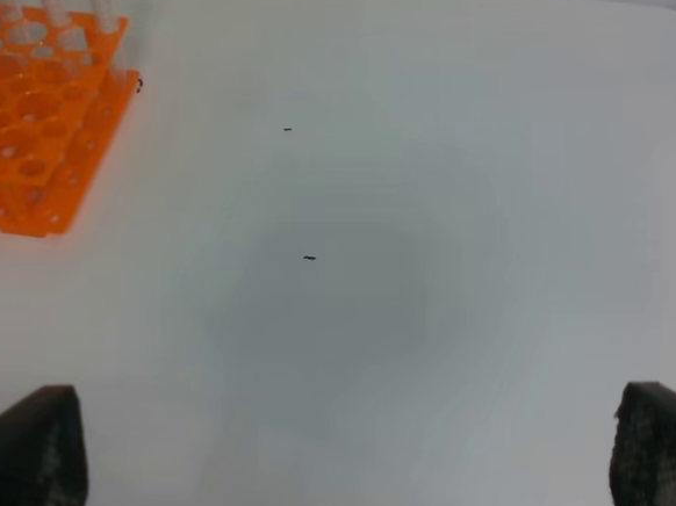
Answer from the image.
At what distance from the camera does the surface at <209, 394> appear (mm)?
Approx. 395 mm

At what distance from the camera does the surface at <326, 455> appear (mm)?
Approx. 376 mm

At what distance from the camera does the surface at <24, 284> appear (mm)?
Approx. 436 mm

